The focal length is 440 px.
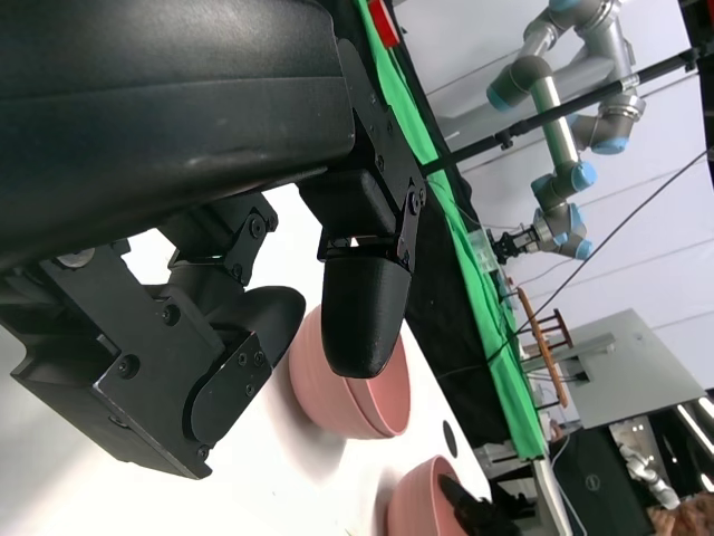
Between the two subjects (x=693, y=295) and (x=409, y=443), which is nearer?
(x=409, y=443)

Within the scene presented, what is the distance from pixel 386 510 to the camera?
1.343 feet

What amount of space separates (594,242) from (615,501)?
1.287m

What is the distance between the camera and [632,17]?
1879mm

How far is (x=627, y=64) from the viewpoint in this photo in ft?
5.409

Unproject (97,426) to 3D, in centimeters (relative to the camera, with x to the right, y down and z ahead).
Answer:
(-5.1, 3.0, 8.4)

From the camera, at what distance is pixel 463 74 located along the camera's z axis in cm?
214.7

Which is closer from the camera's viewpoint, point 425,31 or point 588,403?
point 588,403

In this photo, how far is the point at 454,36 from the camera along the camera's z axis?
2189mm

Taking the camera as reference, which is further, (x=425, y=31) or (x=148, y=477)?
(x=425, y=31)

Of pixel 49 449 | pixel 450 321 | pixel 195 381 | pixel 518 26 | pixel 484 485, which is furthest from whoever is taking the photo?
pixel 518 26

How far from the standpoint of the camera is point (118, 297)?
77 mm

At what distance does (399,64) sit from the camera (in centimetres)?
128.6

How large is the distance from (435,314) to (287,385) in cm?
76.3

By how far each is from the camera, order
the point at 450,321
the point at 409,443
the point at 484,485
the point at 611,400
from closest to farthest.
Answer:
the point at 409,443 < the point at 484,485 < the point at 450,321 < the point at 611,400

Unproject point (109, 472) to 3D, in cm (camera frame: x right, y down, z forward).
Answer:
(-10.5, 8.5, 18.1)

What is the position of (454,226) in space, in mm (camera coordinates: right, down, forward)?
(218, -100, 1058)

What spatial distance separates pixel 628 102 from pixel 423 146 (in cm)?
105.4

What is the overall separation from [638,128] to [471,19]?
0.952 metres

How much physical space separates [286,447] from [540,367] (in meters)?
1.523

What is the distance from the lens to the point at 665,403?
1401mm

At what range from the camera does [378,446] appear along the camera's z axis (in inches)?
17.56

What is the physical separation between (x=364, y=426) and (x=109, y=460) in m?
0.165
